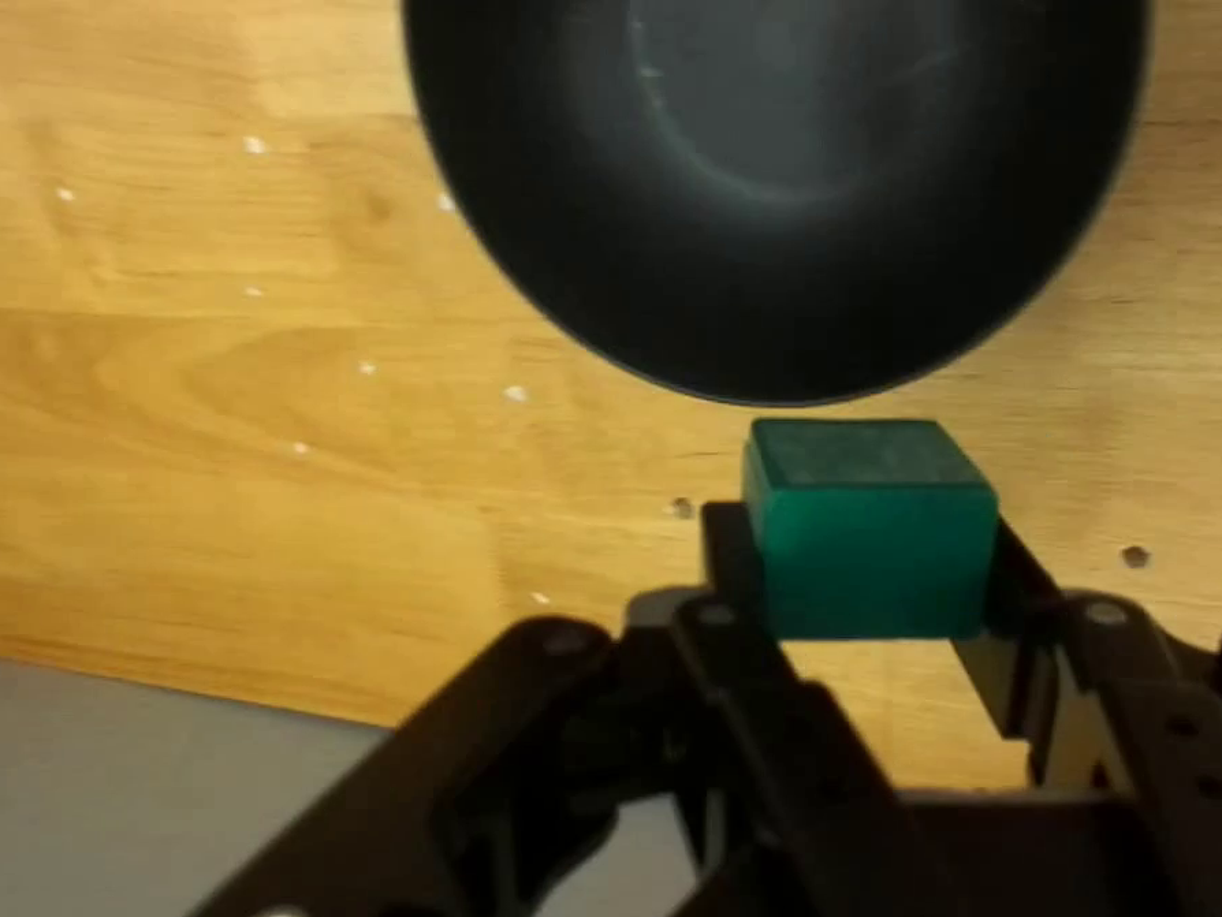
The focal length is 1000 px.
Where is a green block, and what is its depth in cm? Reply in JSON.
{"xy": [872, 562], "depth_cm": 14.2}
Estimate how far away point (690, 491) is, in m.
0.38
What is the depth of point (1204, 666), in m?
0.12
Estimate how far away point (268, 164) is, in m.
0.35
